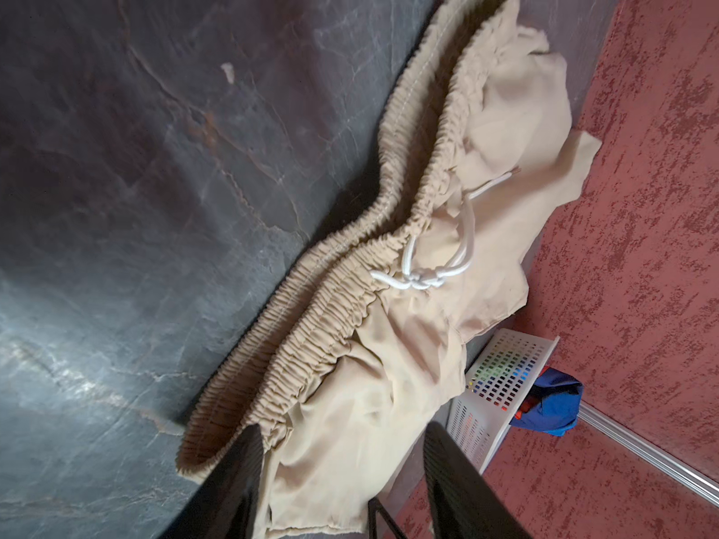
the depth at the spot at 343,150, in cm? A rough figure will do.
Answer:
15
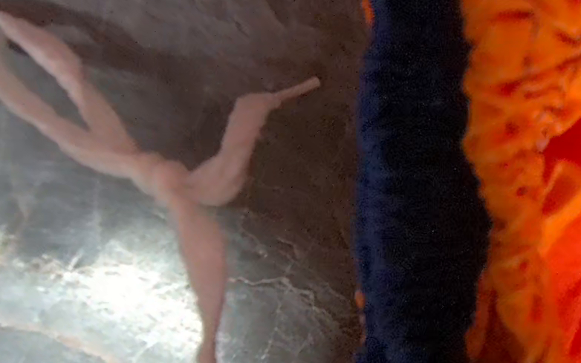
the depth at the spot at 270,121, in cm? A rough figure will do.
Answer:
13
